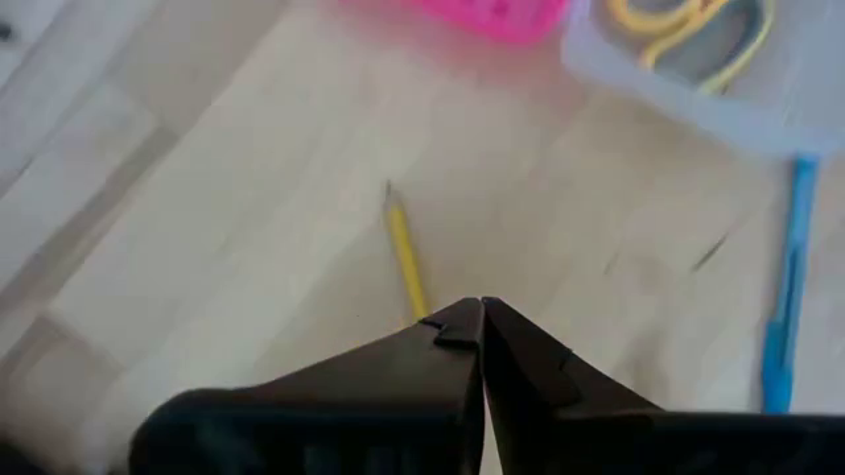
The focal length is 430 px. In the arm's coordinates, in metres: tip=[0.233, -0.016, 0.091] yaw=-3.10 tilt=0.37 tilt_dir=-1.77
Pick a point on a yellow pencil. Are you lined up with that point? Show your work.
Yellow pencil: at (400, 251)
Spot straight below the gripper: (429, 282)
Offset right in the picture: about -0.014 m
Offset up in the picture: about 0.016 m
Picture right, in the arm's axes = (cos(yaw), sin(yaw)) = (cos(-3.10), sin(-3.10)) = (-0.999, -0.042)
Picture up, in the arm's axes = (-sin(yaw), cos(yaw)) = (0.042, -0.999)
Move = offset right * picture right + offset up * picture up = -0.014 * (-0.999, -0.042) + 0.016 * (0.042, -0.999) = (0.015, -0.015) m
Target = tip + move = (0.233, -0.016) + (0.015, -0.015) = (0.248, -0.031) m
Distance to move = sqrt(0.015^2 + (-0.015)^2) = 0.021 m
Lined up (within 0.02 m)? 0.021 >= 0.02, so no
